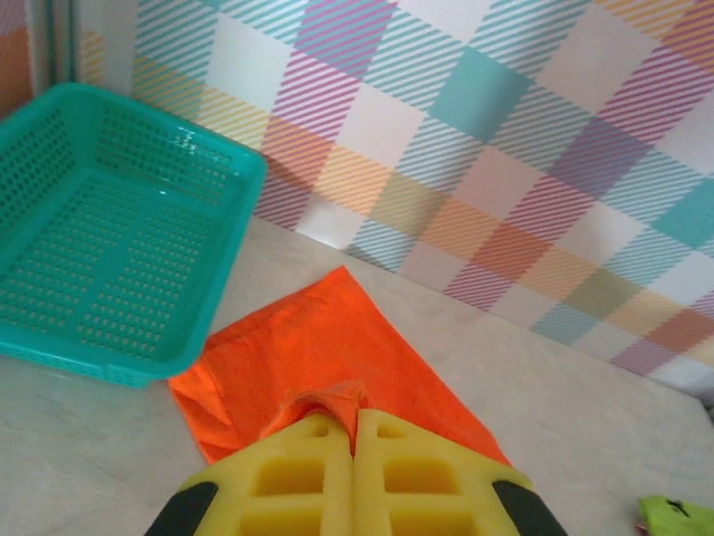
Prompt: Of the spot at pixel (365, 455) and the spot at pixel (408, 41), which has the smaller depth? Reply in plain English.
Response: Looks like the spot at pixel (365, 455).

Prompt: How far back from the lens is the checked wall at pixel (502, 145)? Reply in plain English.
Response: Depth: 21.6 inches.

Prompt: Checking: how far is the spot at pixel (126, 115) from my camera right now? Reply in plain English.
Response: About 21.5 inches from the camera.

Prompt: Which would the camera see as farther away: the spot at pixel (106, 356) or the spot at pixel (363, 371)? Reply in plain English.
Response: The spot at pixel (363, 371) is more distant.

